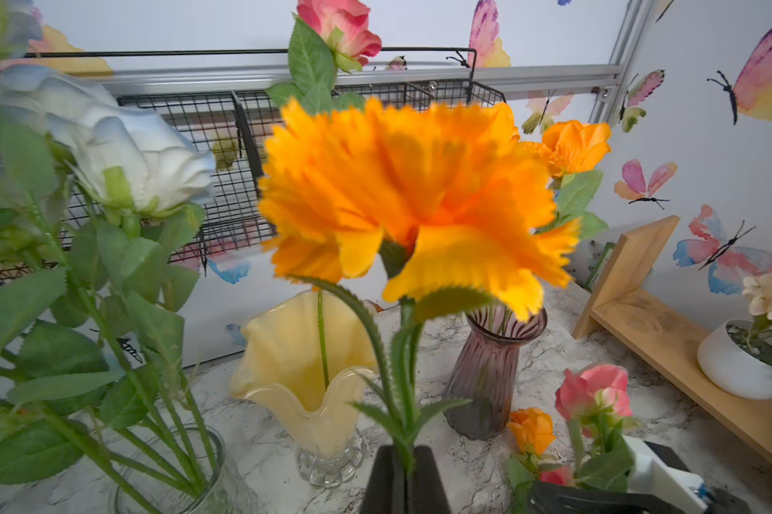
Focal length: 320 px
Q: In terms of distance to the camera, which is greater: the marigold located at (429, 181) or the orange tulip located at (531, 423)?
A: The orange tulip.
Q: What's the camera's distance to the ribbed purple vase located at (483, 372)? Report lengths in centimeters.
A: 40.4 centimeters.
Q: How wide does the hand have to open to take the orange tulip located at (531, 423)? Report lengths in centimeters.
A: 5.2 centimeters.
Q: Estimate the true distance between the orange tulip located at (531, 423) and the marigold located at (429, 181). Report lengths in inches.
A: 18.2 inches.
